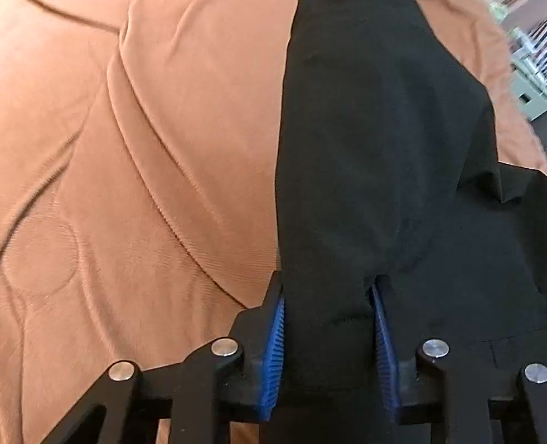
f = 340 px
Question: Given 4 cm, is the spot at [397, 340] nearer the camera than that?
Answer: No

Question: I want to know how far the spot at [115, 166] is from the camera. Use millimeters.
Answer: Its depth is about 226 mm.

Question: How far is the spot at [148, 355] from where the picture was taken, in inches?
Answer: It's 7 in away.

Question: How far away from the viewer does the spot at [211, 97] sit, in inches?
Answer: About 11 in.

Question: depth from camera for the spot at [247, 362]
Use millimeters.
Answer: Depth: 78 mm.

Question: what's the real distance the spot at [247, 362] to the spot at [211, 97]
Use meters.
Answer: Straight line: 0.26 m.

